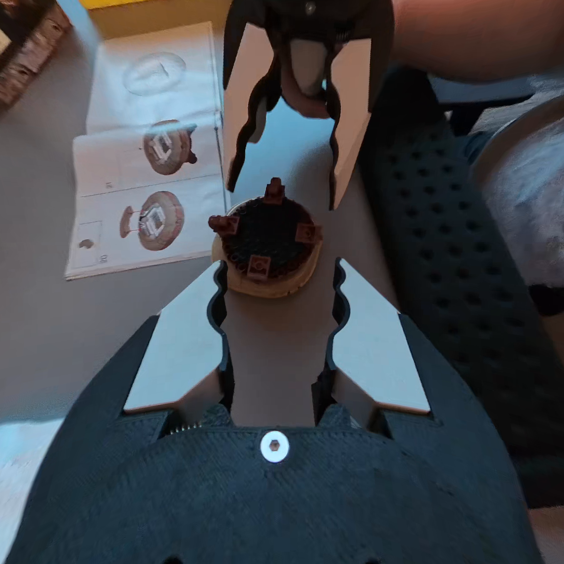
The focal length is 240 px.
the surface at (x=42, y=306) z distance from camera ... 23.5 centimetres
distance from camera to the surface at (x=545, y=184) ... 22.4 centimetres
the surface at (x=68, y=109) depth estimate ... 32.1 centimetres
